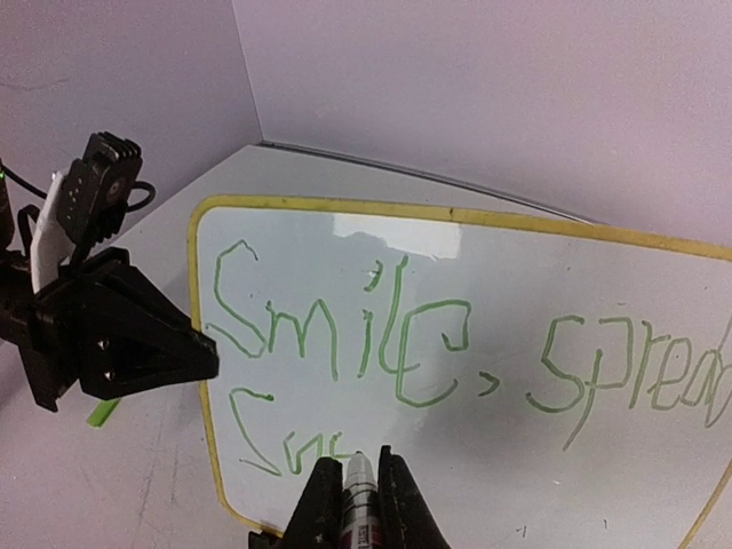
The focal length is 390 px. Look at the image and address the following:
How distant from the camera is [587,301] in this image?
13.7cm

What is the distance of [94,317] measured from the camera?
0.17 meters

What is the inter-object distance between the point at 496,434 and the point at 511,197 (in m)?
0.43

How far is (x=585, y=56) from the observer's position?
341mm

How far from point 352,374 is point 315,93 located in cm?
54.8

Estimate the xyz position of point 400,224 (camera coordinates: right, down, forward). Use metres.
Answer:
(0.017, -0.020, 0.153)

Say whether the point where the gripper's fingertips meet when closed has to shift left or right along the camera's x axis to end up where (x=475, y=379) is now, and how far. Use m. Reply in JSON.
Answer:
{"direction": "right", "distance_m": 0.047}

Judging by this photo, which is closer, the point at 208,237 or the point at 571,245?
the point at 571,245

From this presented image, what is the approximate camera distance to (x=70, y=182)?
15.0 centimetres

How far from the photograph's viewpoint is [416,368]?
16.4cm

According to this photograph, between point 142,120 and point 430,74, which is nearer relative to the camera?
point 430,74

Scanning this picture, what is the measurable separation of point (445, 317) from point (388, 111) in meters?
0.47

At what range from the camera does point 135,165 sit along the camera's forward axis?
0.17 m

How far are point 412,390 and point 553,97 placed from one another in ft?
1.33

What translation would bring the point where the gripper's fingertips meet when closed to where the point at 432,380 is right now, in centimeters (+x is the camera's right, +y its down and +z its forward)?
(3.0, -0.6, 6.9)

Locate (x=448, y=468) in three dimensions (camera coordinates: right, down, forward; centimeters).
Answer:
(4.3, 9.2, 17.0)

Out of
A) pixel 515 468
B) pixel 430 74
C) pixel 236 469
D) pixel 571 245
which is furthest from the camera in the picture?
pixel 430 74

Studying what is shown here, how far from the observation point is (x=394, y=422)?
0.567 feet

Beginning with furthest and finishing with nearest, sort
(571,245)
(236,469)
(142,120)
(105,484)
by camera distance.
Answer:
(142,120) > (105,484) > (236,469) > (571,245)

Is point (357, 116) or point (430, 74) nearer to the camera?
point (430, 74)

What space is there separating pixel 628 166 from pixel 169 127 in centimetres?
66.2

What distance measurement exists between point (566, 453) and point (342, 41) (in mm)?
559

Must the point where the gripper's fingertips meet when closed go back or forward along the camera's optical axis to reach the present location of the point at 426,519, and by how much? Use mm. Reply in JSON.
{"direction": "back", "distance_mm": 28}

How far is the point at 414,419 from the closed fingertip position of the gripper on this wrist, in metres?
0.08

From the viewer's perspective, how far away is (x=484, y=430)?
0.16 metres

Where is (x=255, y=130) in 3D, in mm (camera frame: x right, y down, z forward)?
(-200, -279, 714)

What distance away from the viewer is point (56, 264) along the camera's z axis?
0.17 m
